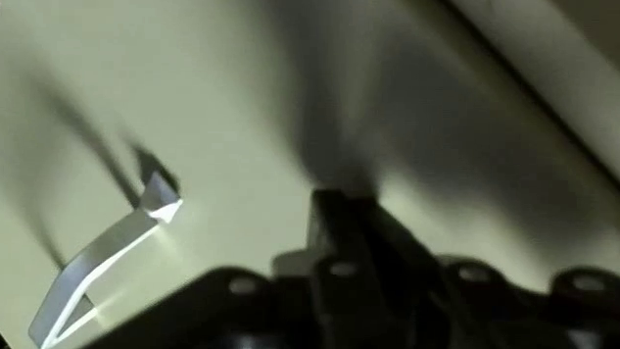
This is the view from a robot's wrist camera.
Input: How far is the surface at (195, 242) from where the picture was taken?
Output: Its depth is about 22.6 cm.
Input: Which is more close to camera, the surface at (414, 341) or the surface at (148, 156)?
Output: The surface at (414, 341) is closest.
Input: Distance from the surface at (327, 48) to the surface at (148, 156)?
Output: My estimate is 8.5 cm.
